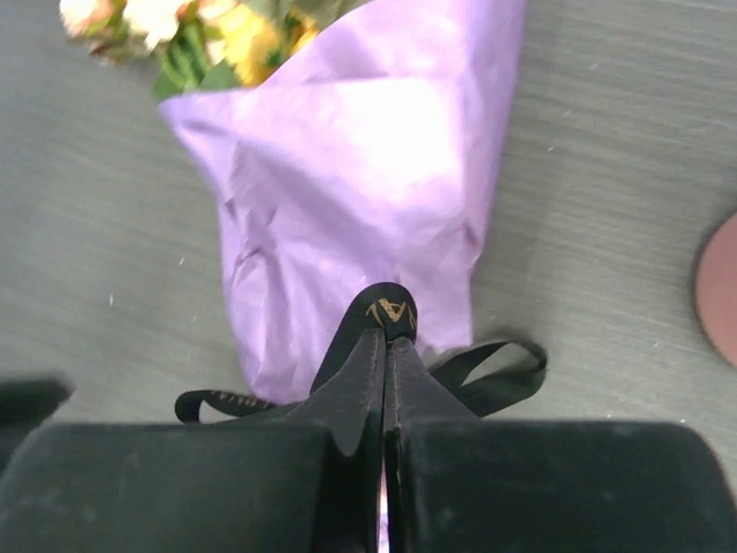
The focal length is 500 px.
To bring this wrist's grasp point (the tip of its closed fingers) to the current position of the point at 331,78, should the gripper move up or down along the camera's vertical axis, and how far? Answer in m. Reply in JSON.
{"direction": "up", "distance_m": 0.126}

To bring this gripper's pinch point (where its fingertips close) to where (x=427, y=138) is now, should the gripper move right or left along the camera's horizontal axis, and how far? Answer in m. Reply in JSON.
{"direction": "right", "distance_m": 0.024}

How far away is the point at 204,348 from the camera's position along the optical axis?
386 mm

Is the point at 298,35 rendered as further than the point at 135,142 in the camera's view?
No

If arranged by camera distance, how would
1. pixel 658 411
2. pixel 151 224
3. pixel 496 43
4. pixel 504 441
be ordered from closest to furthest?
pixel 504 441 < pixel 496 43 < pixel 658 411 < pixel 151 224

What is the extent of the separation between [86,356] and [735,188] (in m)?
0.490

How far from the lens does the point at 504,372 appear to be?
333 millimetres

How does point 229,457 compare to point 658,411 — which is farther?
point 658,411

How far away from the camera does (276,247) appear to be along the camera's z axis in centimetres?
33.5

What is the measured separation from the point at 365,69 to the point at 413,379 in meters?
0.212

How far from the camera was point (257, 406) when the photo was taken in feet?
1.164

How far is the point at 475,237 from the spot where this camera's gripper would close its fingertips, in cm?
14.7

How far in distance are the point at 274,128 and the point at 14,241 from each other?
0.304 meters

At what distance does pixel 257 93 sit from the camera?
262mm

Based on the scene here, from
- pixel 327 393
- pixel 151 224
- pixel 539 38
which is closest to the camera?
pixel 327 393

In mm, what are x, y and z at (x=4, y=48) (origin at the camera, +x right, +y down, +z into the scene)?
(-313, -196, 444)

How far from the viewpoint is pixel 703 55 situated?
317 mm

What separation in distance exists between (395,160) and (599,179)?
0.537ft

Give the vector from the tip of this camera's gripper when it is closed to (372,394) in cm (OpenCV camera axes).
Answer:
(-0.4, 0.3, -5.5)

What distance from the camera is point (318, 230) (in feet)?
1.056

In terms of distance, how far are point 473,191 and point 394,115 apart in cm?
6.1

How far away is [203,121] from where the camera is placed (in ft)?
0.937

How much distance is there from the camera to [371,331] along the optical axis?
0.463ft

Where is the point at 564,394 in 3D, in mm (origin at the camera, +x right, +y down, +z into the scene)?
(132, 79, 325)

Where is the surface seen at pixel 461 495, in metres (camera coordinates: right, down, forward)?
(0.006, 0.014, 0.031)

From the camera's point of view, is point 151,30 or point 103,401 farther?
point 103,401

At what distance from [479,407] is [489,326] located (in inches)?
2.15
